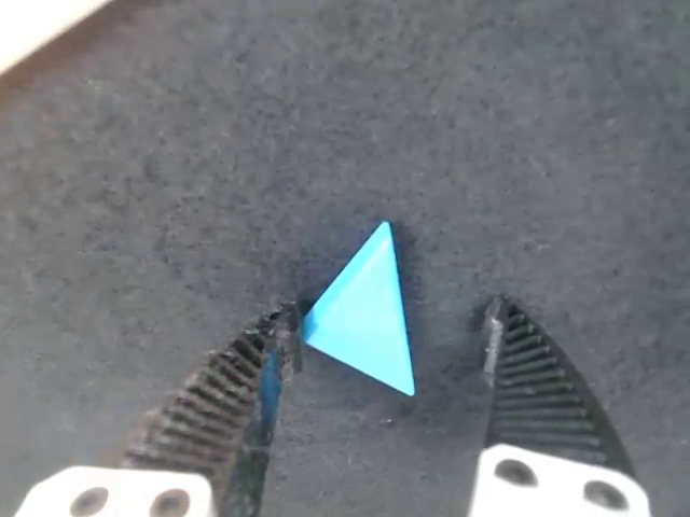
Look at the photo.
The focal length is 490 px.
- How much distance separates the camera from pixel (425, 168)? Measure in inches. Just the number.
= 4.2
- Which is at a greater distance from the camera, pixel (516, 187) or pixel (350, 405)?
= pixel (350, 405)
- Compared with pixel (543, 206), is pixel (122, 497) farther from the camera? Return a boolean.
= false
